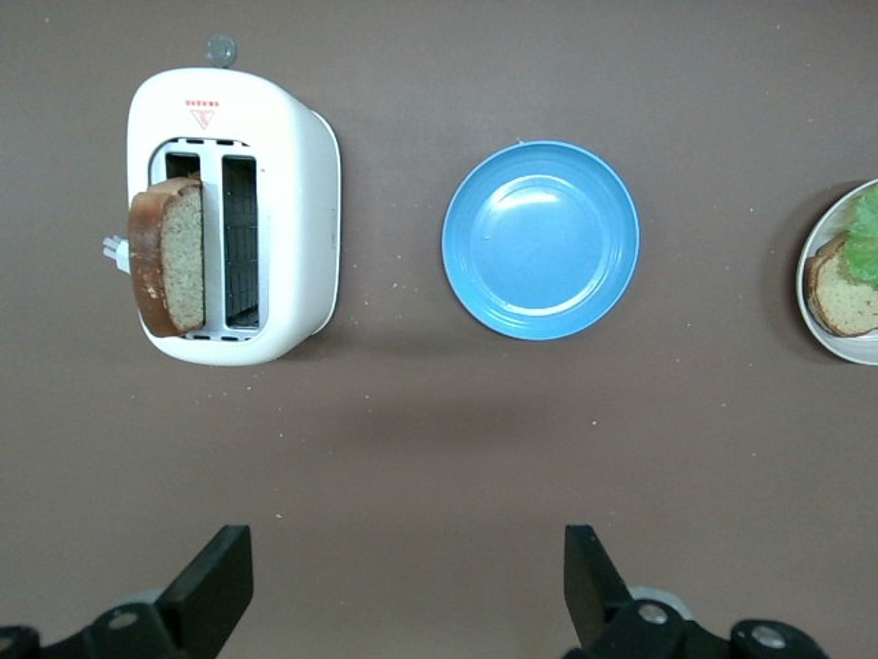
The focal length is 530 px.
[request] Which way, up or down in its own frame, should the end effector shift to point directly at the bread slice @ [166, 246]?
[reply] up
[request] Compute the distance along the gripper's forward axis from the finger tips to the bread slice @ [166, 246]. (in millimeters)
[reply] 183
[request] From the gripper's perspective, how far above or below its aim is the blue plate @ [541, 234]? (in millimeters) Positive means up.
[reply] +132
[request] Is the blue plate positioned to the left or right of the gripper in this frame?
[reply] right
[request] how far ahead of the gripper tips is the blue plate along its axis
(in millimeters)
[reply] 396
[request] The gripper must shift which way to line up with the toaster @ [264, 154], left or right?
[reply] left
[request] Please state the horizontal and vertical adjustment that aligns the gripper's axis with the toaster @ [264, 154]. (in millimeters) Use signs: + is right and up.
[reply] [-120, +174]
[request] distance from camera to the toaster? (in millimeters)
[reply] 384
